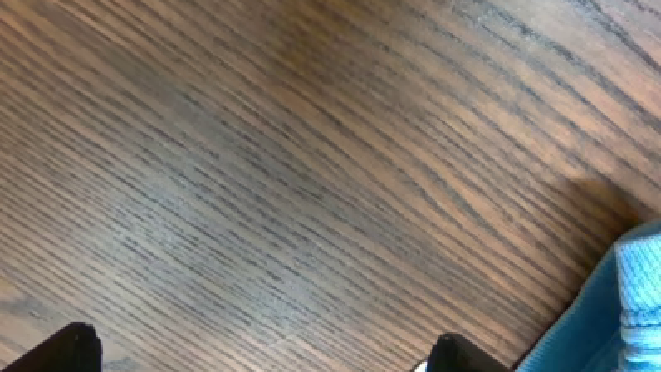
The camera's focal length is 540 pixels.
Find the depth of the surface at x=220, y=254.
6.2in
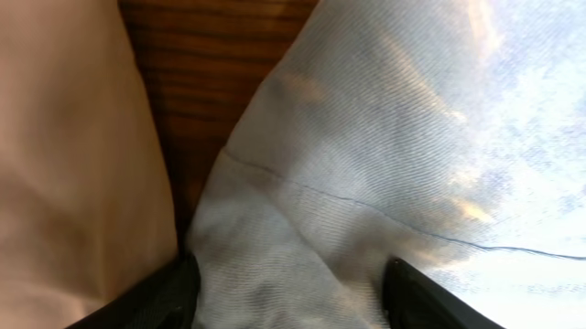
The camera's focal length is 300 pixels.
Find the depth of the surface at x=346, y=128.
3.1in
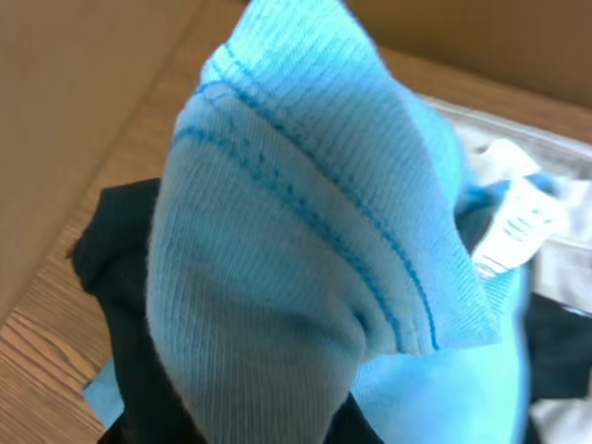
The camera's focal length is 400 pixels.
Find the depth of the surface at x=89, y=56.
12.7in
